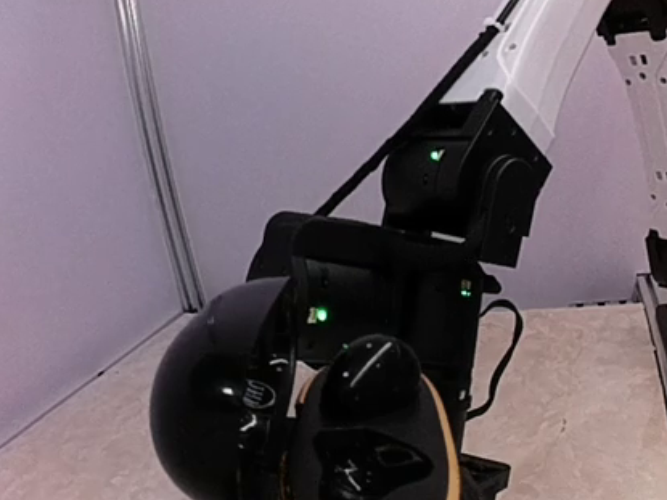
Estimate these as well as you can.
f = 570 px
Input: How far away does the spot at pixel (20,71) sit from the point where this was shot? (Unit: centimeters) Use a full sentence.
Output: Seen from the camera, the spot at pixel (20,71) lies at a depth of 67.7 cm.
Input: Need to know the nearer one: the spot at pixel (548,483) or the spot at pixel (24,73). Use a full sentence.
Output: Between the spot at pixel (548,483) and the spot at pixel (24,73), the one more in the foreground is the spot at pixel (548,483).
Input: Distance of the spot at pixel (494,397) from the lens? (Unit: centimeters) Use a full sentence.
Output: As far as I can tell, the spot at pixel (494,397) is 53.7 cm from the camera.
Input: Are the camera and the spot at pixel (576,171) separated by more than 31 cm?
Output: yes
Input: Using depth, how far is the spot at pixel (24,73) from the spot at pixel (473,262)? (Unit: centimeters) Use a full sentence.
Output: The actual distance between the spot at pixel (24,73) and the spot at pixel (473,262) is close to 68.8 cm.
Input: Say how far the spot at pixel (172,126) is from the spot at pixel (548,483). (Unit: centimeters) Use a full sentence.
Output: The spot at pixel (548,483) lies at a distance from the spot at pixel (172,126) of about 78.3 cm.
